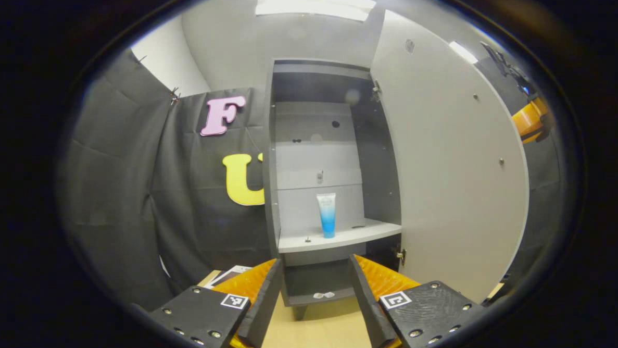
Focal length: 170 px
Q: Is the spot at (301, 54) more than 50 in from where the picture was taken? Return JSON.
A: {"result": true}
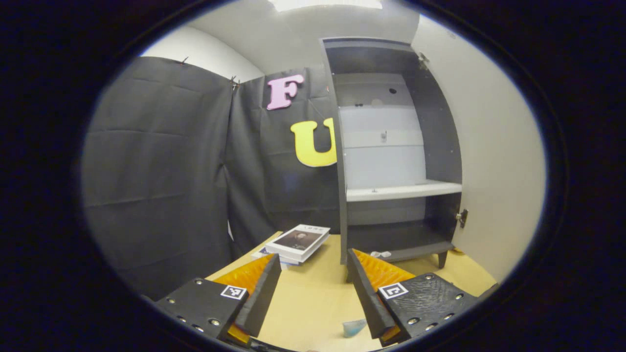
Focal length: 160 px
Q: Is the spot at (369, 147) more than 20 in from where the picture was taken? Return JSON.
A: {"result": false}
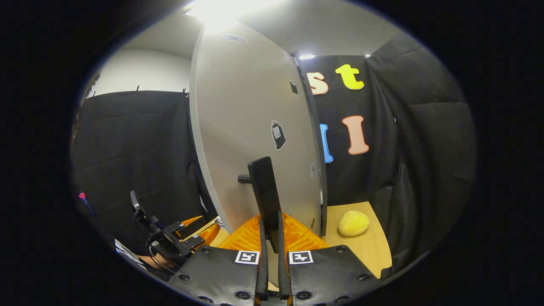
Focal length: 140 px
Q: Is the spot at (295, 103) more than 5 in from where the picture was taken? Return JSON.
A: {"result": true}
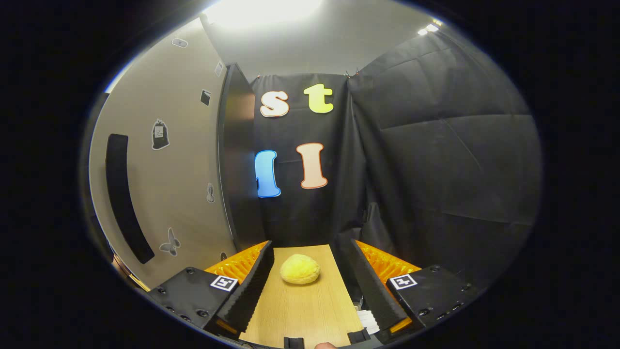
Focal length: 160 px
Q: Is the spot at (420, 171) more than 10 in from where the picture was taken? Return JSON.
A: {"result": true}
